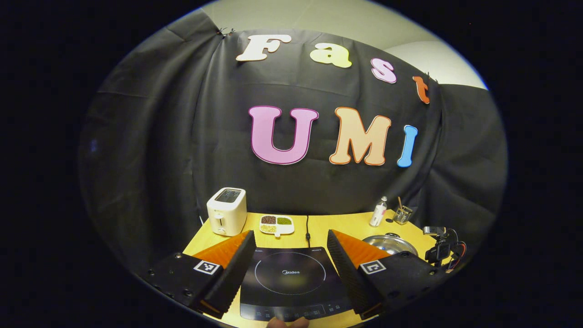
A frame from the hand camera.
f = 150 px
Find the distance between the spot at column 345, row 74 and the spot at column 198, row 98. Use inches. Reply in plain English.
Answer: roughly 30.4 in
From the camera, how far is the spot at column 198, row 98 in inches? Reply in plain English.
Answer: 22.5 in or so.
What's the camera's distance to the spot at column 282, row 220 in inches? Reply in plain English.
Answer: It's 25.7 in away.
